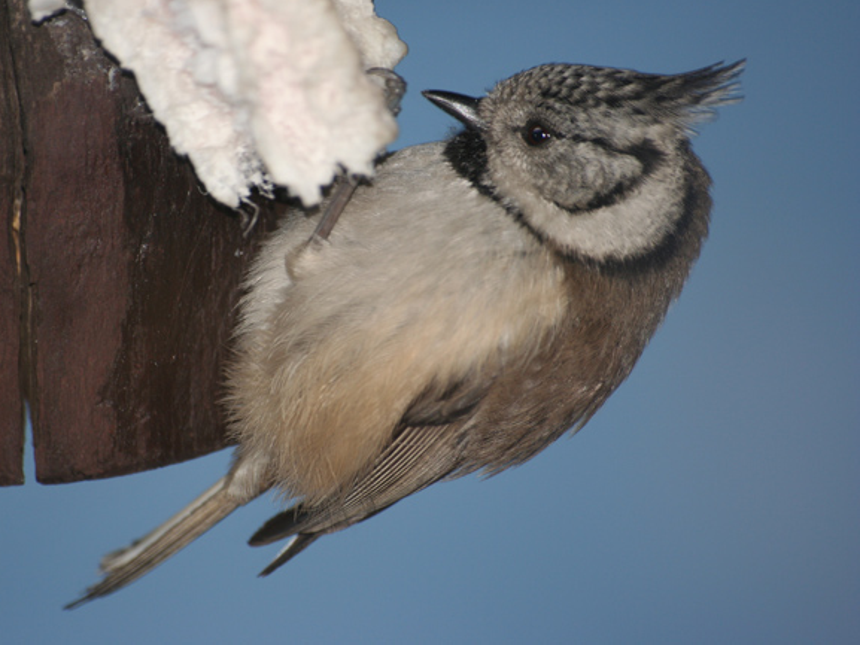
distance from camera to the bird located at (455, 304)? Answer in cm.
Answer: Close to 15.5 cm.
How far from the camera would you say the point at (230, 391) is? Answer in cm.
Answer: About 16.7 cm from the camera.
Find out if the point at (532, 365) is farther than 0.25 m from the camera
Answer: No
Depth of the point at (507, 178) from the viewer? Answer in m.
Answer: I'd say 0.161 m.
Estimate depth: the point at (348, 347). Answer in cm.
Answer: I'd estimate 15.8 cm.
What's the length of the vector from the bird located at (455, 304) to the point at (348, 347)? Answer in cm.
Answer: Best guess: 1.6 cm.
